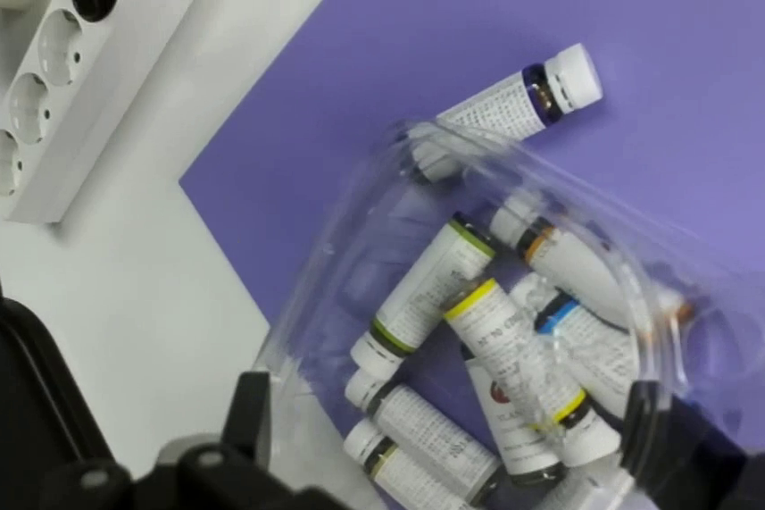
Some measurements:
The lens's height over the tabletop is 29 cm.
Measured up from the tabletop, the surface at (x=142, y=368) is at 0 cm.
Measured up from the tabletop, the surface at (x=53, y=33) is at 4 cm.
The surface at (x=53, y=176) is 3 cm above the tabletop.
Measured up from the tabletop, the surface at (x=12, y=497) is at 6 cm.
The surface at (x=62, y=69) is 3 cm above the tabletop.
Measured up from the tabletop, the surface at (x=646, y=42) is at 0 cm.
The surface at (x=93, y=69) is 4 cm above the tabletop.
